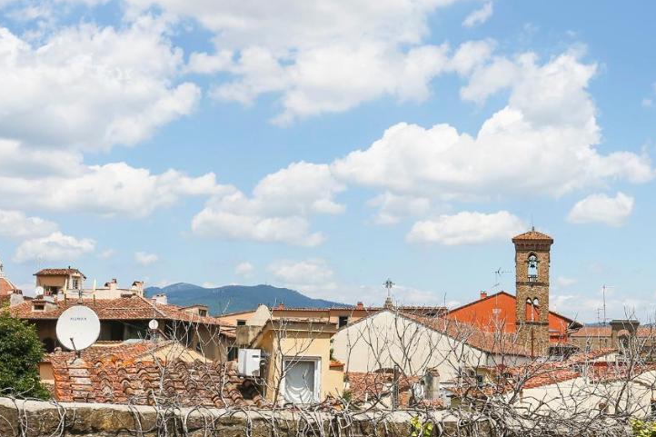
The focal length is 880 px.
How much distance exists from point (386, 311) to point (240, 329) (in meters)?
4.41

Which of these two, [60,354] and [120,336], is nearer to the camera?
[60,354]

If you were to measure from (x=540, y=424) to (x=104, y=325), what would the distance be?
37039 mm

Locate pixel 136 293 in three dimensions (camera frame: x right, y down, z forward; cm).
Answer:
(-979, 392, 4627)

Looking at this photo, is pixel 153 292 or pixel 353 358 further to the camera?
pixel 153 292

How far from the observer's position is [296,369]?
16084 millimetres

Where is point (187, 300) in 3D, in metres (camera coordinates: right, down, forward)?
(-8.77, 5.18, 56.22)

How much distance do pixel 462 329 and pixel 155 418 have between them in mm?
4742

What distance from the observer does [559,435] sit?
232 inches

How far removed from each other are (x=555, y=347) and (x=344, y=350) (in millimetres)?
15430

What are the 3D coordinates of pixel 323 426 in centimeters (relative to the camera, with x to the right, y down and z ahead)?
(-3, 131, 550)

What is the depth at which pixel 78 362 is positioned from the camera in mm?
12886

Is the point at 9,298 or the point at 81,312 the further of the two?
the point at 9,298

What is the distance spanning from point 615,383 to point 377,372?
2.50m

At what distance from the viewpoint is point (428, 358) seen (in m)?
6.61

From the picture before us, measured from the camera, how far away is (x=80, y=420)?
16.9 feet

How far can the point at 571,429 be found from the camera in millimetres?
5939

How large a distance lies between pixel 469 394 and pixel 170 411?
225cm

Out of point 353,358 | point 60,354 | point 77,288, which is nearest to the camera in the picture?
point 60,354

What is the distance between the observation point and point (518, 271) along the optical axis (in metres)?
38.1

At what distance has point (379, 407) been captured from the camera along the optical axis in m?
6.16

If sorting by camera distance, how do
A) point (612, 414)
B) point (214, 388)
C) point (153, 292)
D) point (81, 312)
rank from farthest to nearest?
point (153, 292), point (81, 312), point (214, 388), point (612, 414)

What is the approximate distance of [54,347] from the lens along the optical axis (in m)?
40.7
